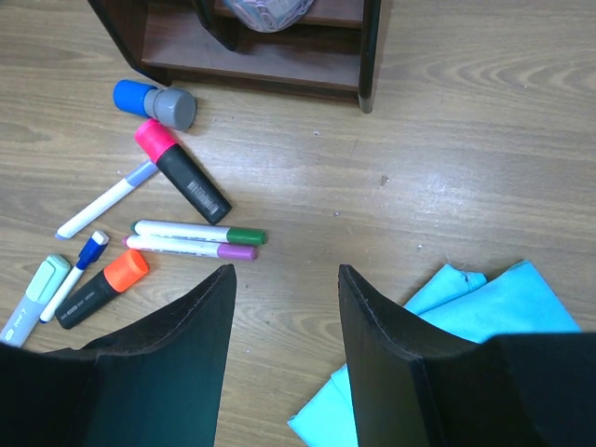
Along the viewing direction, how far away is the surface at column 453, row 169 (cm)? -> 28.1 cm
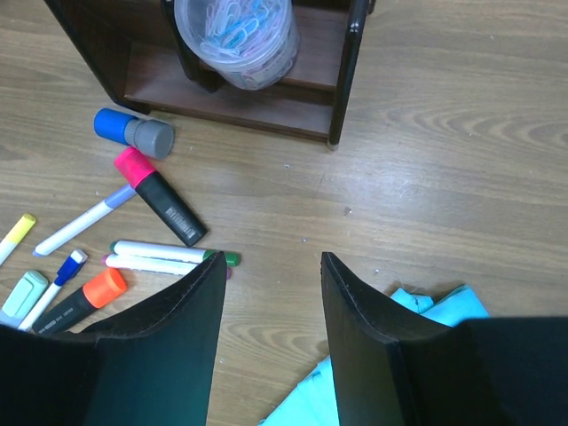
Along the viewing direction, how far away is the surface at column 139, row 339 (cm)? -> 6.4 cm
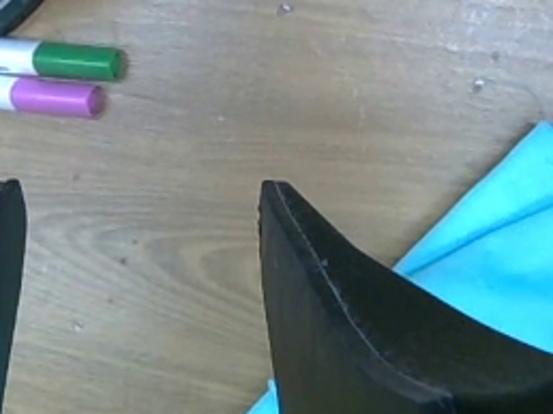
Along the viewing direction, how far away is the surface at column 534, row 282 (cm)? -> 27.3 cm
